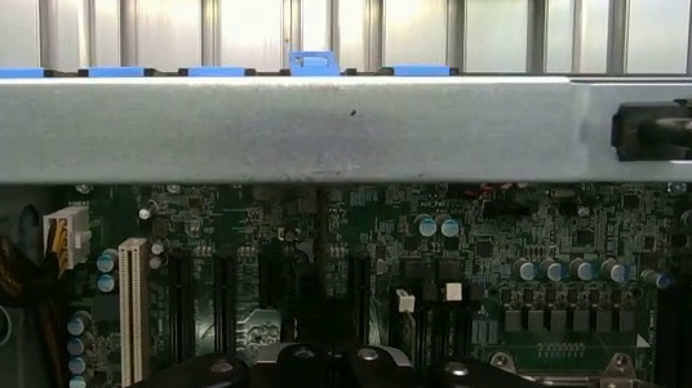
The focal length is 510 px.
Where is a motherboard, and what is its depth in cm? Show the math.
Location: (532, 279)
Opposite edges: (70, 302), (656, 302)
Apparent span = 656 − 70 = 586 px
Actual span ≈ 27.2 cm
Distance from the camera = focal length × actual span ÷ apparent span = 510 × 27.2 ÷ 586 = 23.7 cm
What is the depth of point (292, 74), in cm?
11.0
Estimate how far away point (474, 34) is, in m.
0.245
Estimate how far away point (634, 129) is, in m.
0.079
